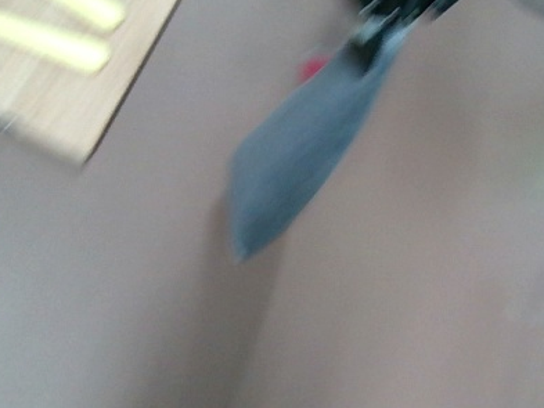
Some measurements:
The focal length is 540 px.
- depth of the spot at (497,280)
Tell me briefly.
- The depth at the spot at (497,280) is 70.4cm.
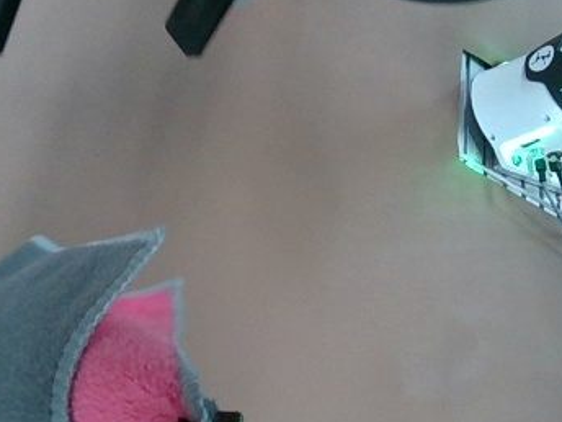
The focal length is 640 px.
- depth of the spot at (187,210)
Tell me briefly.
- The depth at the spot at (187,210) is 61.3cm.
